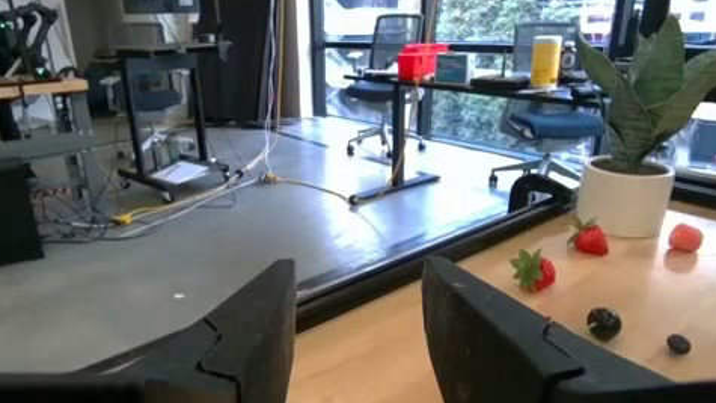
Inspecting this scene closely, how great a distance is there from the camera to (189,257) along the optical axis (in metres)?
2.32

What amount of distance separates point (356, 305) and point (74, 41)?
13.525 ft

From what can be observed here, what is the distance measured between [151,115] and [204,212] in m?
1.06

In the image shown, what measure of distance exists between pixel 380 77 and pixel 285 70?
7.882ft

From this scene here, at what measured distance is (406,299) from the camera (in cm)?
45.6

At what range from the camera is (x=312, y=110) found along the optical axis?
16.327ft

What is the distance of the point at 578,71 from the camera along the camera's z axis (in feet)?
7.44

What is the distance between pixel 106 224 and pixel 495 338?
9.664 feet

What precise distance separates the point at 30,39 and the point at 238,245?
1755 mm

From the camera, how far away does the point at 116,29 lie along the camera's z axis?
292.7cm

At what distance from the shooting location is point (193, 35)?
3105 millimetres

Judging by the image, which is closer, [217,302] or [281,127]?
[217,302]

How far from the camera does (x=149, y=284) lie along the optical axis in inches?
82.10

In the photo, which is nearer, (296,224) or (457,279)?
(457,279)

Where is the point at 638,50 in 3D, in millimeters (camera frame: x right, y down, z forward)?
(321, -174, 584)

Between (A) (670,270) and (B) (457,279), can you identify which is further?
(A) (670,270)

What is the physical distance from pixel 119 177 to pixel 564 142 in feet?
9.71

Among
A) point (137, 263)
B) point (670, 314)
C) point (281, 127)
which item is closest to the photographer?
point (670, 314)

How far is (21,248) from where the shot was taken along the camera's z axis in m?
2.26

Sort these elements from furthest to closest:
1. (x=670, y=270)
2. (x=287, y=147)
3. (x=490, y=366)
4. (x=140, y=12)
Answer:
(x=287, y=147)
(x=140, y=12)
(x=670, y=270)
(x=490, y=366)

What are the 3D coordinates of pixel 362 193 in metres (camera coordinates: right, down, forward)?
(0.021, -0.049, 3.096)

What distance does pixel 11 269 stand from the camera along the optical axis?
7.180 ft

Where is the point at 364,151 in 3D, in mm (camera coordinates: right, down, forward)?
(39, -404, 3976)
